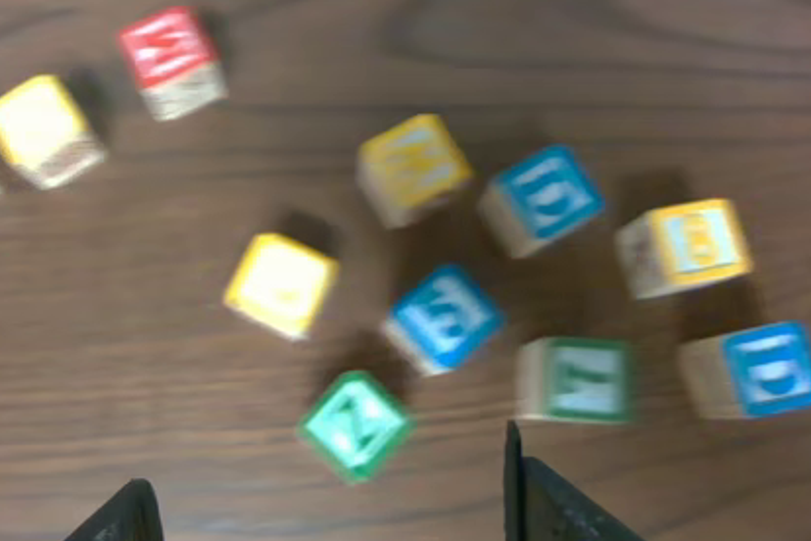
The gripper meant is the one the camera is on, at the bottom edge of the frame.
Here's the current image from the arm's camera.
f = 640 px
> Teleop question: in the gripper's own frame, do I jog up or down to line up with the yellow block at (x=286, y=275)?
down
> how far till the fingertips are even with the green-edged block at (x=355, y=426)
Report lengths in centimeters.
approximately 11.7 cm
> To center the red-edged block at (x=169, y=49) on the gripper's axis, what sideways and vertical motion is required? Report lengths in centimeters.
6.1 cm left, 5.4 cm up
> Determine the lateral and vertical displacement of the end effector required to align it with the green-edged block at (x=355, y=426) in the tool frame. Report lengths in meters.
0.013 m right, 0.067 m down
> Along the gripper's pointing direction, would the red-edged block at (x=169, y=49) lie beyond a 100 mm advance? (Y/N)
Y
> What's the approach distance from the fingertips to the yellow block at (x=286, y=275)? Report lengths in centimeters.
approximately 14.8 cm
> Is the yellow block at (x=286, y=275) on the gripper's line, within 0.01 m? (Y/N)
N
